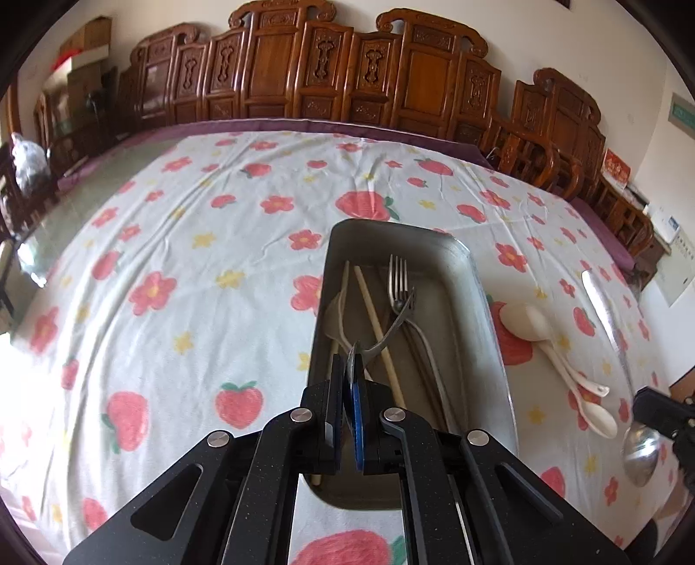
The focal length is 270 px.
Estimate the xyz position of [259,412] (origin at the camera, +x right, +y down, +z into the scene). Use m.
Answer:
(-0.061, 0.080, 0.165)

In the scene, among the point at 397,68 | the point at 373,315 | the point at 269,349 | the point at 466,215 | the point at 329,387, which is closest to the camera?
the point at 329,387

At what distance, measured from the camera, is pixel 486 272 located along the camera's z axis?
0.28 m

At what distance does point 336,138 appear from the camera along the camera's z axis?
0.51 metres

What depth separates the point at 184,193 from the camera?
0.33 m

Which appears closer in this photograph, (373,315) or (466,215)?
(373,315)

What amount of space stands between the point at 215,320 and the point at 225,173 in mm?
289

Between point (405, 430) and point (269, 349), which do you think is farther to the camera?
point (269, 349)

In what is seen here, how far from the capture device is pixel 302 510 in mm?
126

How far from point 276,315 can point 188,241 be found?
5.98 inches

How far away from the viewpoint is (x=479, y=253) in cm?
30.8

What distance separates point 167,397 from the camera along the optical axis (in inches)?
6.19

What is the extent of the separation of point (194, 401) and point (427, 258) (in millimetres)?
233

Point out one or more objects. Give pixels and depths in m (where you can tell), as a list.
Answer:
- small metal spoon [391, 330]
- metal tray [471, 273]: 0.207 m

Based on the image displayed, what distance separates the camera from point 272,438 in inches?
2.66

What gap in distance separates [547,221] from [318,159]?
0.47 m

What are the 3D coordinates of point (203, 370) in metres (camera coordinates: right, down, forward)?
(-0.110, 0.056, 0.177)

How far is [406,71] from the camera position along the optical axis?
84.2 centimetres
